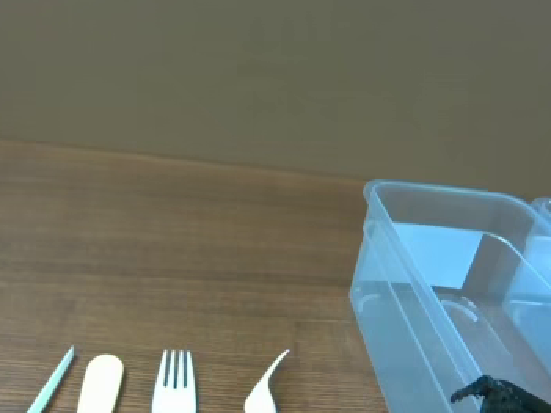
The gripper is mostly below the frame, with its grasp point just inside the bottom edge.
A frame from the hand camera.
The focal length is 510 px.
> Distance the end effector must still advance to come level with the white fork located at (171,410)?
14.8 centimetres more.
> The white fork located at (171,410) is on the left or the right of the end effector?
Left, as far as I can tell.
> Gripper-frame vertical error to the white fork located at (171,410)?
The gripper should go 15.6 centimetres down.
